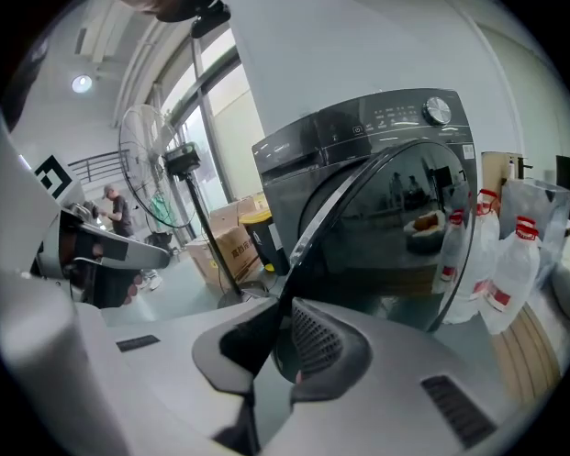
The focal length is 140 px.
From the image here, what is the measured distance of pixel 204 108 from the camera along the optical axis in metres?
1.511

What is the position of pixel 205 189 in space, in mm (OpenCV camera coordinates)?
(-1375, -662, 2148)

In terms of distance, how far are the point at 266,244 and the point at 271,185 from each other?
0.791m

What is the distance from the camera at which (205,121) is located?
5.239ft

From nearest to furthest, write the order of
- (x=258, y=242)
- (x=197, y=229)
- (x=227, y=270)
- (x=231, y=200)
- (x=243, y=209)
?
(x=227, y=270)
(x=258, y=242)
(x=243, y=209)
(x=231, y=200)
(x=197, y=229)

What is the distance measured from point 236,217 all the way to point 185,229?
2.609 m

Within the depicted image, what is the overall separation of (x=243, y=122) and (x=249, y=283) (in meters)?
1.850

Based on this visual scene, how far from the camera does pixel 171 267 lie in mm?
2333

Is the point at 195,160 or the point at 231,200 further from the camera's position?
the point at 231,200

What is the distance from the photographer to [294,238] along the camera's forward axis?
44.7cm

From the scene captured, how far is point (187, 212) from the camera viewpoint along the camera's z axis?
267.6 cm

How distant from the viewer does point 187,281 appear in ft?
5.349

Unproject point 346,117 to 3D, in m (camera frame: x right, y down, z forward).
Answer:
(0.137, -0.246, 0.245)

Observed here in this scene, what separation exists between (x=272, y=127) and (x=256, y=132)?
1.677 ft

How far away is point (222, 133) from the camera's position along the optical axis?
162.1 cm

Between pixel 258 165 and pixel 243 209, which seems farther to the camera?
pixel 243 209

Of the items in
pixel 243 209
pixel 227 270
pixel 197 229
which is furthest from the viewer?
pixel 197 229

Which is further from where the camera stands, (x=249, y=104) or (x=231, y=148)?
(x=231, y=148)

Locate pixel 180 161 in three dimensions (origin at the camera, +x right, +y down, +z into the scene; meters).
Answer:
(-0.600, -0.377, 0.638)

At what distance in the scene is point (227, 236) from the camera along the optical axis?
122.4cm

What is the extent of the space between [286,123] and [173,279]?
2.610 metres

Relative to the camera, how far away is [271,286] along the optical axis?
1114mm

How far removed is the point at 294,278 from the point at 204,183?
2560 mm
